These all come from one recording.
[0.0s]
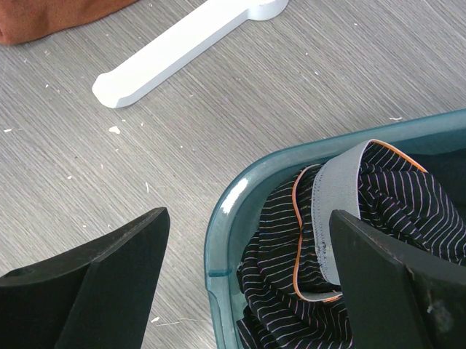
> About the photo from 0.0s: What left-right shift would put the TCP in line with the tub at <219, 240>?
My estimate is 0.020 m to the left.
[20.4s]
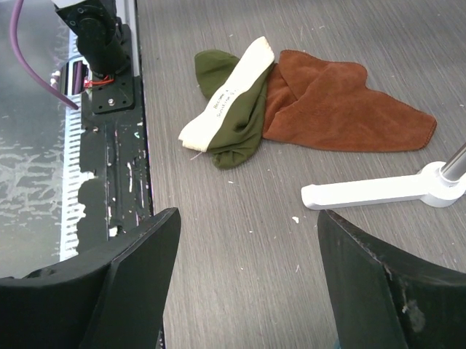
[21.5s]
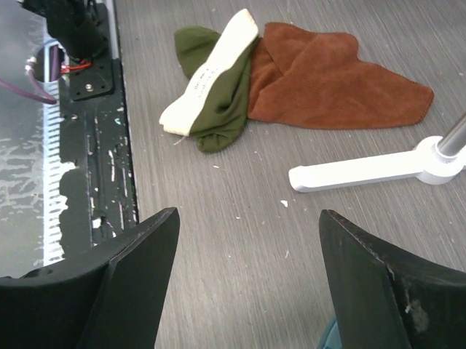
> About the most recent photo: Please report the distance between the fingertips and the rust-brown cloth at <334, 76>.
It's 0.332 m.
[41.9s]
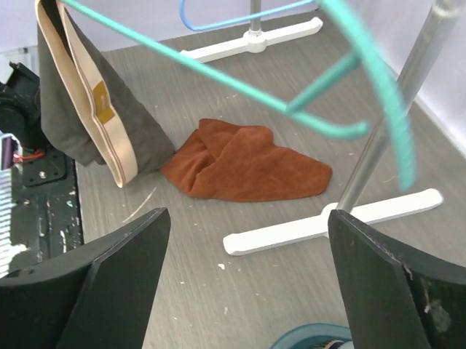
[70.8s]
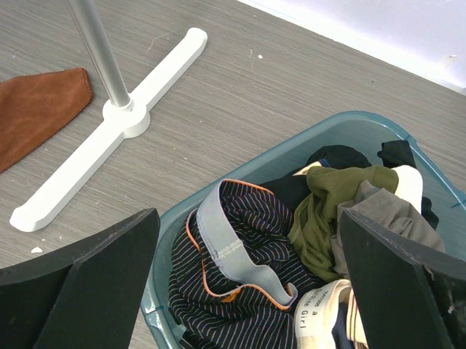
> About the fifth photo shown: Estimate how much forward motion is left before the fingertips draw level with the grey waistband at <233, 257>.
0.044 m along the approach axis.
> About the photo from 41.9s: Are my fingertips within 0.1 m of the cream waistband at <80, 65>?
no
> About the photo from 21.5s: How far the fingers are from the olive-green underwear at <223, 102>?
My estimate: 0.289 m.
